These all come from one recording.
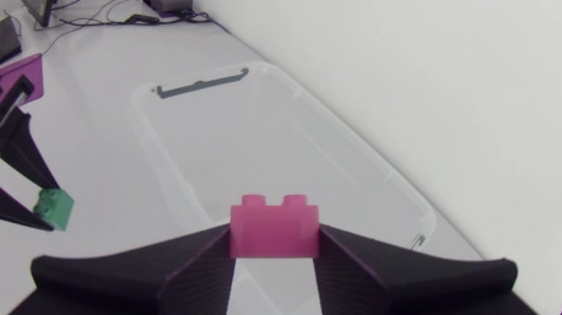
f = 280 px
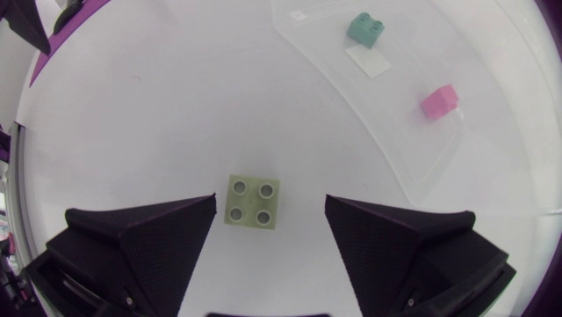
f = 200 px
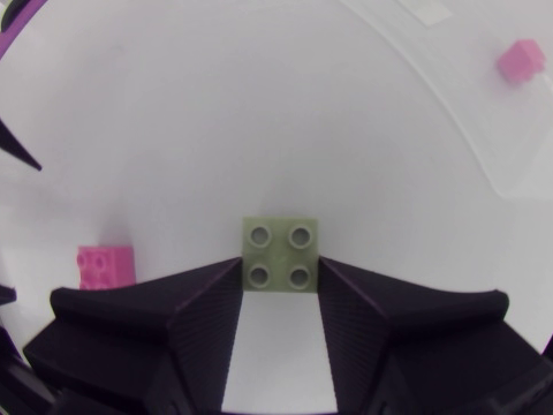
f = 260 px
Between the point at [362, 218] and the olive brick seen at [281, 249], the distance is 0.049 metres.
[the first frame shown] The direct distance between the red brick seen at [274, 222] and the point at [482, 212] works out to 0.523 metres.
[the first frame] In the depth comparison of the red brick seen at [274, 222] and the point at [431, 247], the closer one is the red brick seen at [274, 222].
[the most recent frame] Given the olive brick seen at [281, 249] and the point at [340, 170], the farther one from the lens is the point at [340, 170].
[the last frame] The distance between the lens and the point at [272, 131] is 0.132 metres.
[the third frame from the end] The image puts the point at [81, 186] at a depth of 0.338 metres.
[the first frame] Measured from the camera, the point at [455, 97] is 0.411 metres away.
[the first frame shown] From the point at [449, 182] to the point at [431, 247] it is 0.137 metres.
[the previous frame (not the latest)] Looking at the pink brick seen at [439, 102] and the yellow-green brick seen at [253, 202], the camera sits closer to the yellow-green brick.
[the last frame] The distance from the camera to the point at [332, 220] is 0.125 metres.
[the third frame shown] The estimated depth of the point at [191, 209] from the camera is 0.133 metres.
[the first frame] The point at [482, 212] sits 0.434 metres from the camera.
